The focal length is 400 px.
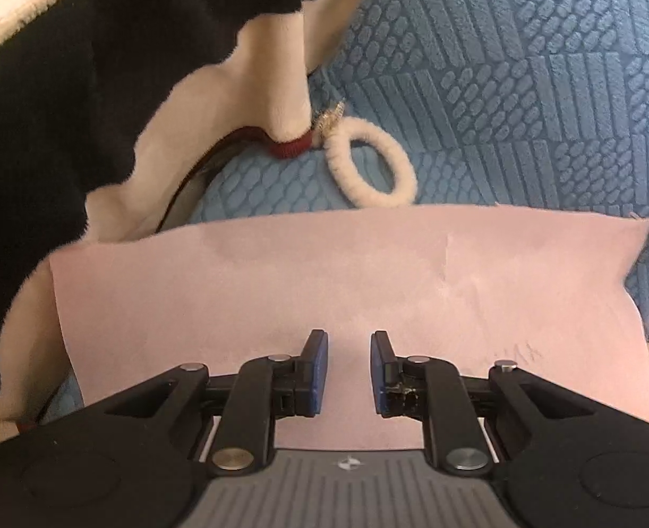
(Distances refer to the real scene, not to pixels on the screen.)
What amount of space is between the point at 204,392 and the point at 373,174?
0.663 feet

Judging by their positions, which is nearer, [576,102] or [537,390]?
[537,390]

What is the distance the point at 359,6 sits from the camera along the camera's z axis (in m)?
0.247

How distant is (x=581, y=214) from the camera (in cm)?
26.7

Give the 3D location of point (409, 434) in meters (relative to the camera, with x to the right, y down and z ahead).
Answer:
(0.041, 0.084, 0.191)

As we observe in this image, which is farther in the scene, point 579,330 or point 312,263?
point 579,330

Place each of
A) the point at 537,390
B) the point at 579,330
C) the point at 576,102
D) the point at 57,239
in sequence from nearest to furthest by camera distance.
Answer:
the point at 537,390
the point at 57,239
the point at 576,102
the point at 579,330

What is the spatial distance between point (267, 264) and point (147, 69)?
107mm

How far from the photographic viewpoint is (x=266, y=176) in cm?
23.8

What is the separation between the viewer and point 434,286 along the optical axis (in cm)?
23.7

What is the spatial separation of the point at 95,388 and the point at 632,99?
35.1 cm

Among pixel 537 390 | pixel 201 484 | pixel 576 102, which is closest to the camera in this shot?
pixel 201 484

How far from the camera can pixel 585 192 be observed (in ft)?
0.873

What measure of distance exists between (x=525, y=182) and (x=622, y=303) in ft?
0.461

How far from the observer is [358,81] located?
282 mm

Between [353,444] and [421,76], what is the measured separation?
0.771 feet

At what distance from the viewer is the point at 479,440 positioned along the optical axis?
2.60 inches

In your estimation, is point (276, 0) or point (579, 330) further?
point (579, 330)

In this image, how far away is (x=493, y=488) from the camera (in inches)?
2.11

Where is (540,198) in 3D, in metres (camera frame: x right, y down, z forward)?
(0.165, -0.050, 0.286)

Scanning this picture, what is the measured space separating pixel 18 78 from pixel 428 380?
5.35 inches

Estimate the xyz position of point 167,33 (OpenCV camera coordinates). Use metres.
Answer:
(-0.064, -0.090, 0.139)

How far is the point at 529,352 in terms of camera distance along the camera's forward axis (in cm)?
24.4
